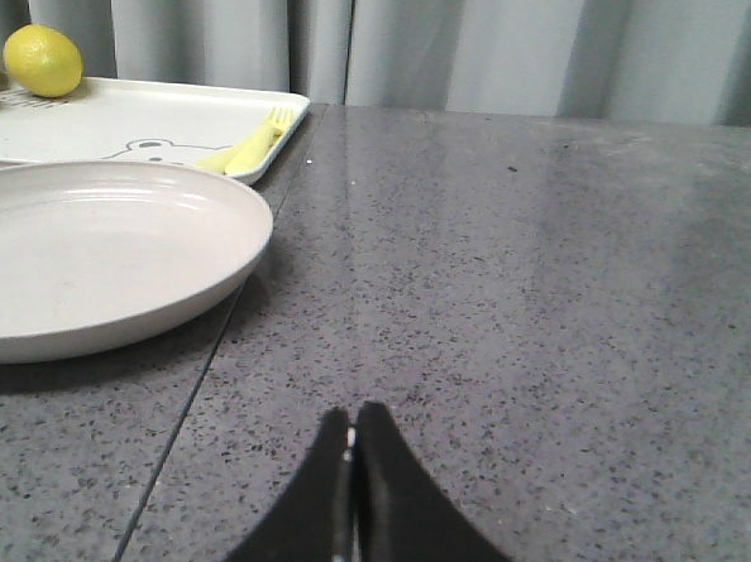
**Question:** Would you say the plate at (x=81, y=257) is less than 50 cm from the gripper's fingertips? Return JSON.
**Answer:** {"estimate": true}

